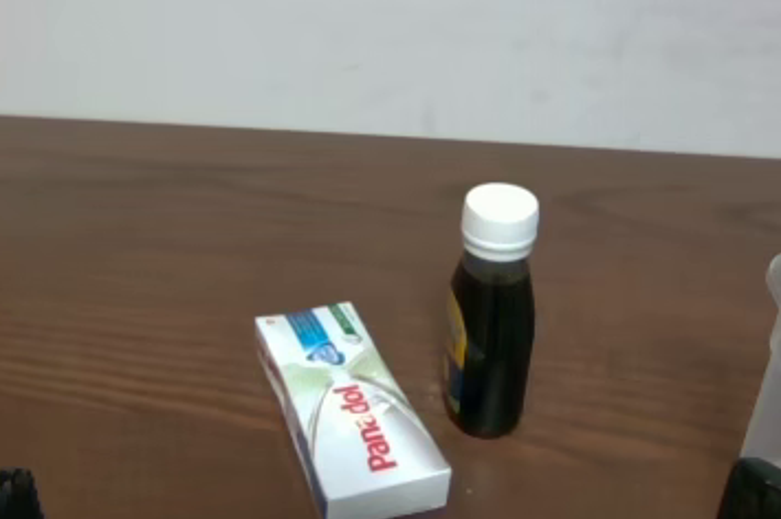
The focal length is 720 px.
Report the point-to-point distance between the white Panadol box near (370, 456) and the white cap near (502, 205).
[A] 39 mm
[B] 65 mm
[C] 109 mm
[D] 183 mm
[C] 109 mm
How wide is the white cap from the gripper's point of view?
[A] 28 mm
[B] 50 mm
[C] 87 mm
[D] 16 mm
[A] 28 mm
Quick check: width of the white Panadol box?
[A] 99 mm
[B] 49 mm
[B] 49 mm
